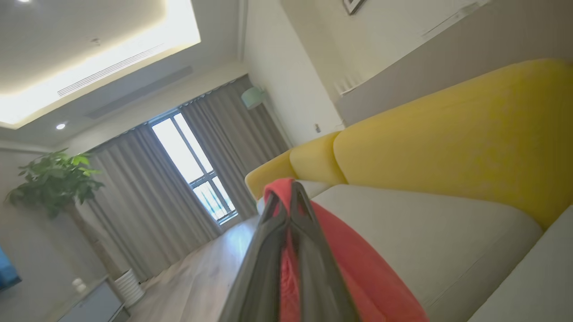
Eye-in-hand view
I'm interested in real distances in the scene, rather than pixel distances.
The distance from the spot at pixel (233, 27) to the spot at pixel (50, 158) is 2.60 metres.
Measured in 3D, the distance from the spot at pixel (214, 296) to the spot at pixel (250, 39) is 2.86 metres.
The camera depth at the spot at pixel (250, 39) is 2.73 metres.
